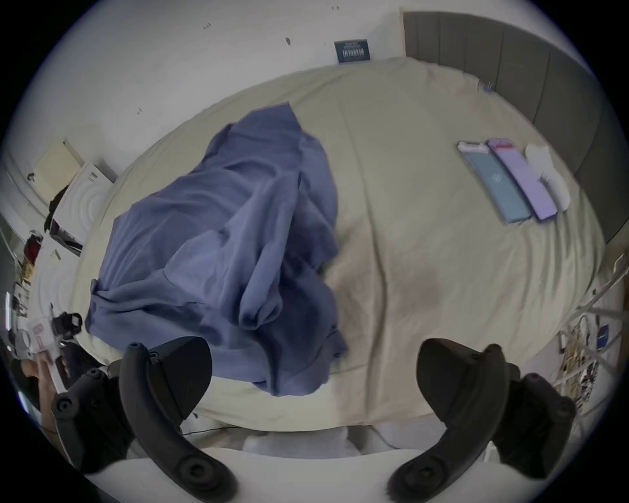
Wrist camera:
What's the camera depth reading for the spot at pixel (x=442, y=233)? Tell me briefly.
153 mm, roughly.

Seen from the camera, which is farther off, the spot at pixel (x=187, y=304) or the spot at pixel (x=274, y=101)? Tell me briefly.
Farther: the spot at pixel (x=274, y=101)

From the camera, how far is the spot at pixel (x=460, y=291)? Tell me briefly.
Maybe 128 mm.

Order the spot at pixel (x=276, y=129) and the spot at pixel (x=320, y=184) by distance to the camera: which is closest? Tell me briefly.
The spot at pixel (x=320, y=184), it seems.

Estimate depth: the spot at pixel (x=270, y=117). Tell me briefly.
360 mm or so.

